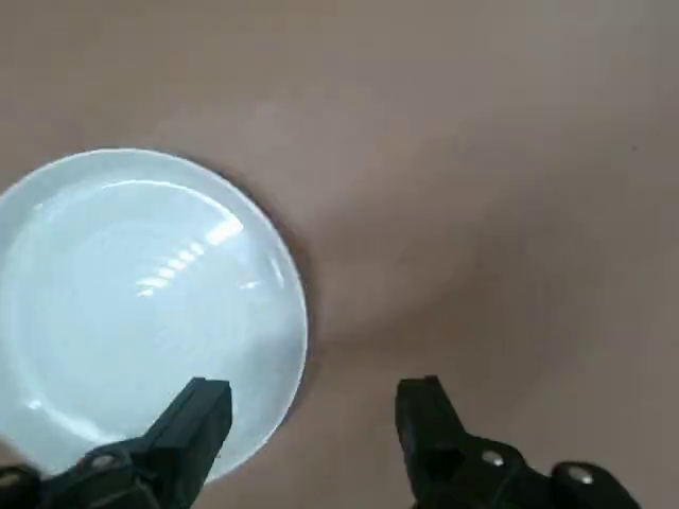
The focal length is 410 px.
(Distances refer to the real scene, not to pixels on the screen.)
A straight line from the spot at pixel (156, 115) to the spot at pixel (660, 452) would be 33.9 cm long.
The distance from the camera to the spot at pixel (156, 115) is 21.9 cm.
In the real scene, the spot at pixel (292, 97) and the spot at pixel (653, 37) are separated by 19.0 cm, point to point.
